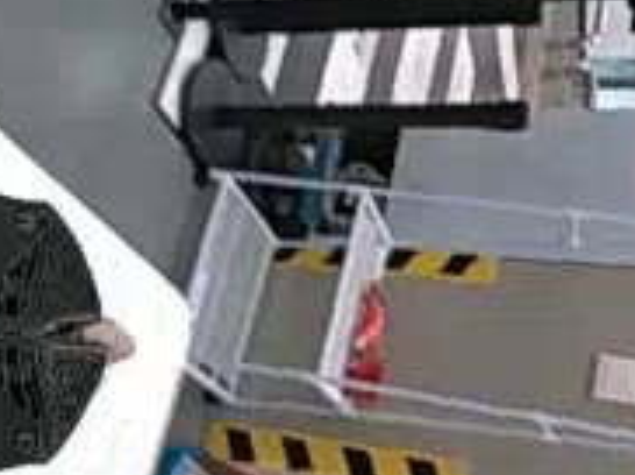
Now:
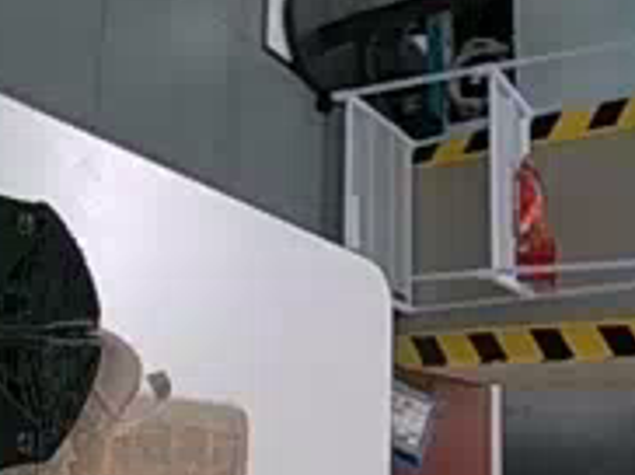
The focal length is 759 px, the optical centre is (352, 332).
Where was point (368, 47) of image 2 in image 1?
[257, 140]
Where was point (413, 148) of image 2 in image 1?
[275, 246]
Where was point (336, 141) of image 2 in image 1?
[201, 216]
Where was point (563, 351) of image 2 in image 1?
[369, 474]
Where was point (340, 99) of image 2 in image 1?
[216, 178]
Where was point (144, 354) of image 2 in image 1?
out of view
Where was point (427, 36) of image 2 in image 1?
[315, 149]
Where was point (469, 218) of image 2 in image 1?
[311, 325]
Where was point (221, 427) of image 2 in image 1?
out of view
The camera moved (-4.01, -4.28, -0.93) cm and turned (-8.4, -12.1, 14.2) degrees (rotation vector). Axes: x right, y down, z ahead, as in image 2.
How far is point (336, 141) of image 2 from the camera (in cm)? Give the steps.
Match in image 1: (201, 216)
Lens distortion: small
With the camera's turn undone = (201, 216) rotated by (8.4, 12.1, -14.2) degrees = (322, 125)
Disparity in y = 125 − 141 = -16 px
Pixels from centre = 125 − 332 = -207 px
Depth = (focal length × move down − pixels from centre × move ahead) ÷ disparity = (759 × (-4.28) − (-207) × (-0.93)) ÷ (-16) = (-3248.52 − 192.51) ÷ (-16) = -3441.03 ÷ (-16) = 215.1 cm
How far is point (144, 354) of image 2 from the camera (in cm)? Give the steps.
Match in image 1: out of view, so can't triangulate
Estimated depth ≈ 40.2 cm
